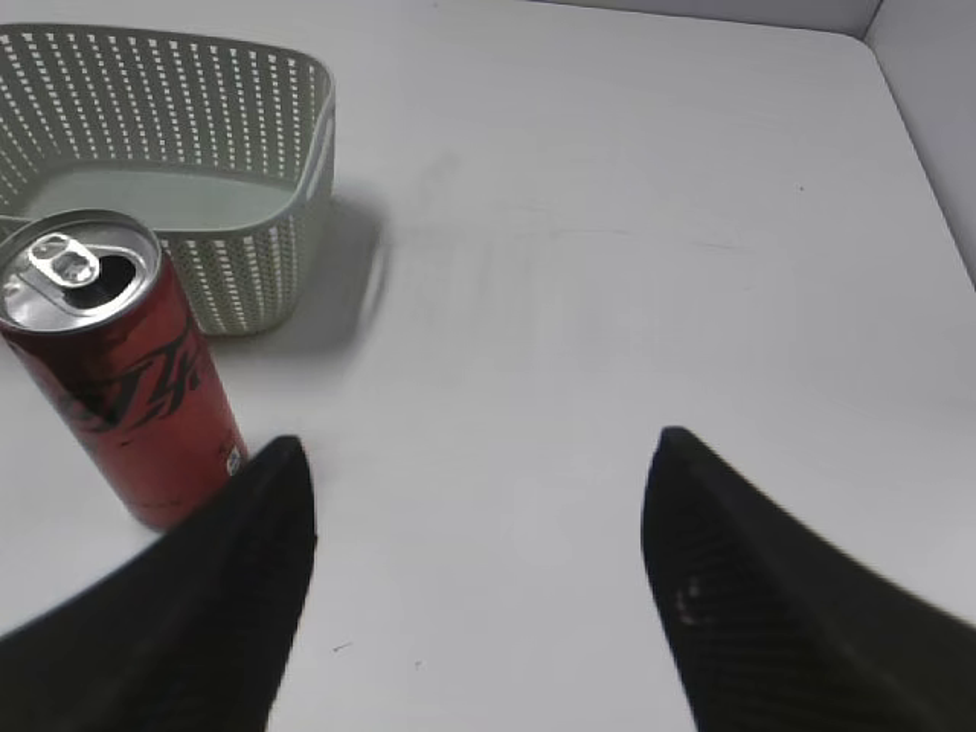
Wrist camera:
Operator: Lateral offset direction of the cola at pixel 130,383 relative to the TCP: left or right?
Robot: Left
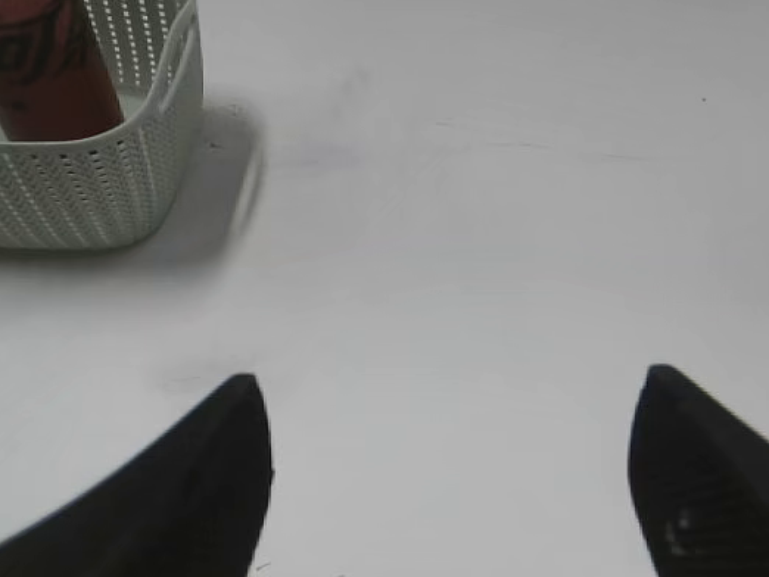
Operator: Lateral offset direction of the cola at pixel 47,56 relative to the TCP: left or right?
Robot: Left
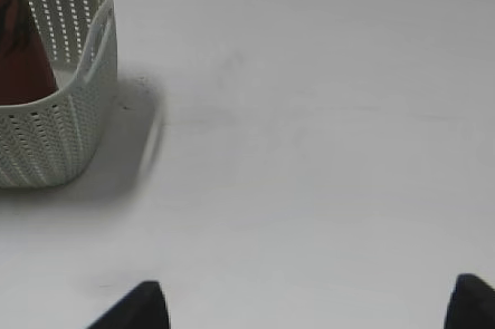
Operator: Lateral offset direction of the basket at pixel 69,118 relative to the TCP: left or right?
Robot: Left
